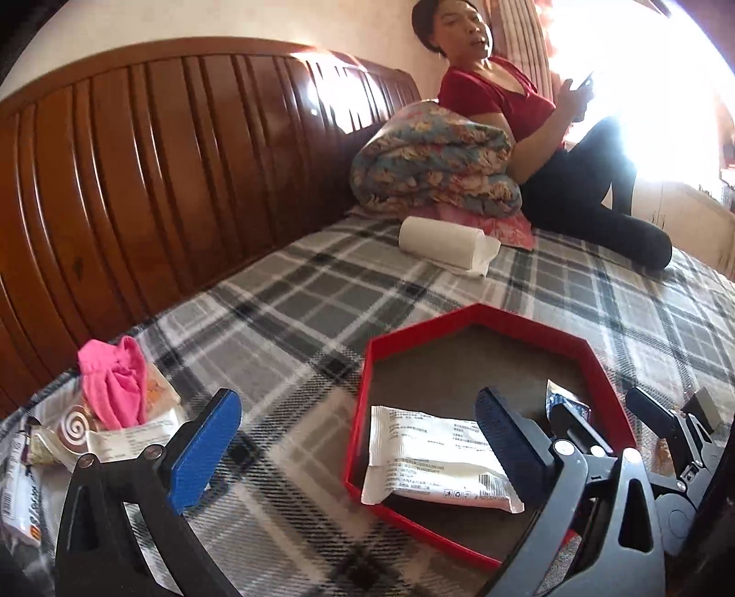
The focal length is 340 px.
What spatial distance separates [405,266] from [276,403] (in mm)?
314

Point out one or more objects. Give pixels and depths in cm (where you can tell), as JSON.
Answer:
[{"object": "wooden headboard", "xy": [161, 174]}, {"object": "white paper roll", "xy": [440, 239], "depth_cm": 48.7}, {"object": "folded floral quilt", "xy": [437, 160], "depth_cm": 53.1}, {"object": "white wipes packet", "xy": [437, 459]}, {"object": "pink cloth", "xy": [115, 385]}, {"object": "red octagonal tray", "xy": [593, 365], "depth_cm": 29.8}]

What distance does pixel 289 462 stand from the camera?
0.906ft

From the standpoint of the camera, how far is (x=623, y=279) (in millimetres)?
475

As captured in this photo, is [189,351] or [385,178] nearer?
[189,351]

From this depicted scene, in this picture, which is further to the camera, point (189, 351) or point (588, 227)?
point (588, 227)

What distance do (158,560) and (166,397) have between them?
20.0cm

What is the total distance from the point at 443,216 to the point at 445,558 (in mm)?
588

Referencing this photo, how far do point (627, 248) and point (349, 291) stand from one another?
0.673 meters

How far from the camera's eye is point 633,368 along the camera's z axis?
1.004 feet

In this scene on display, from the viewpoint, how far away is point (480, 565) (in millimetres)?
170

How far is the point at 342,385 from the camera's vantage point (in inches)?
13.71

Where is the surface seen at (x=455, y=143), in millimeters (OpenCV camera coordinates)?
(178, -311, 505)

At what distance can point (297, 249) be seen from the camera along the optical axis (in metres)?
0.607

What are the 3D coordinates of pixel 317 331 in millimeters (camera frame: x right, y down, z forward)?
(-50, 19, 419)

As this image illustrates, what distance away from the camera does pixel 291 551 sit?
206 mm

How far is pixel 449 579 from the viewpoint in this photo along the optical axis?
0.175m

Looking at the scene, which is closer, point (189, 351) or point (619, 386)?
point (619, 386)
